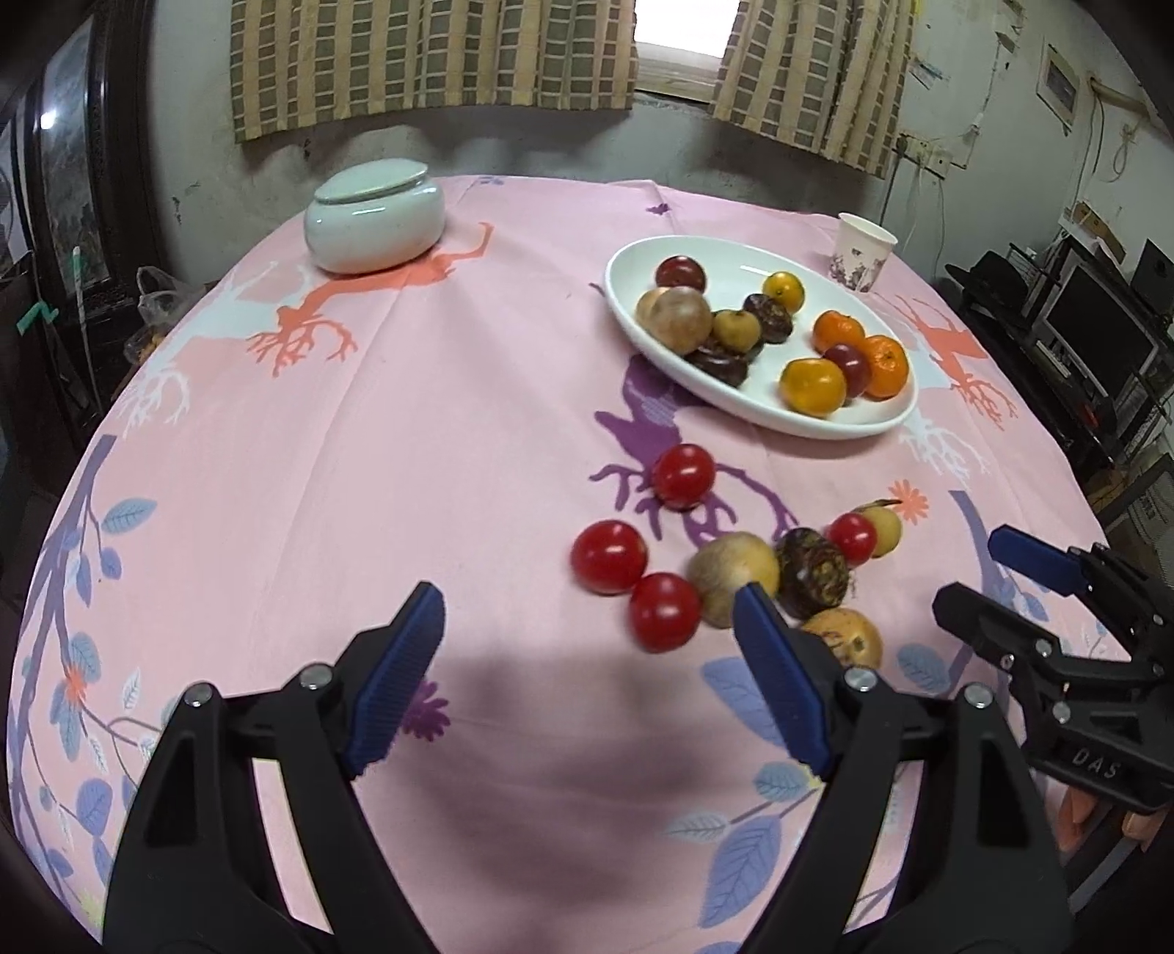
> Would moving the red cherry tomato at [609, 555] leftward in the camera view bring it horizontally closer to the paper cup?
no
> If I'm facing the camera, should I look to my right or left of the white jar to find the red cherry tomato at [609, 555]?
left
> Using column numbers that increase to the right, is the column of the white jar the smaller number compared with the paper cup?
yes
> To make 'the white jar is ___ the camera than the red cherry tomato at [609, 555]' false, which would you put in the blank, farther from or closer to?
closer to
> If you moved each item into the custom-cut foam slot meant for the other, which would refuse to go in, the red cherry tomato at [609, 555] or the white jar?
the white jar
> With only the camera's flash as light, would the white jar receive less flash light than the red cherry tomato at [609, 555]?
yes
